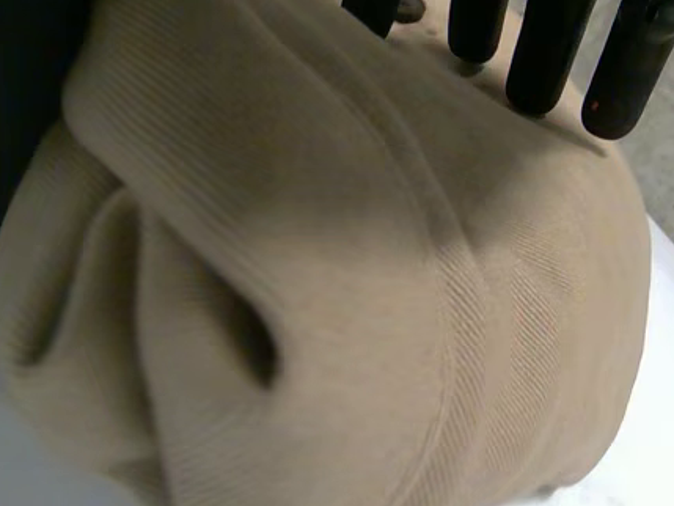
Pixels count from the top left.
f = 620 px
which is deeper pixel <665, 32> or pixel <98, 30>
Tell me briefly.
Answer: My answer is pixel <665, 32>.
Any idea how far pixel <649, 434> is from pixel <0, 483>? Tell me briefly.
Answer: Roughly 22.1cm.
How far are pixel <665, 32> and pixel <129, 494> from each other? Tell me briefly.
Answer: I get 11.9cm.
Could you check which is nearer to the camera, pixel <649, 434> or pixel <11, 472>? Tell me briefly.
Answer: Pixel <11, 472>, by the look of it.
From this vantage point, how far off is pixel <646, 36>? Tell me briefly.
Answer: Pixel <646, 36> sits about 11.1cm away.
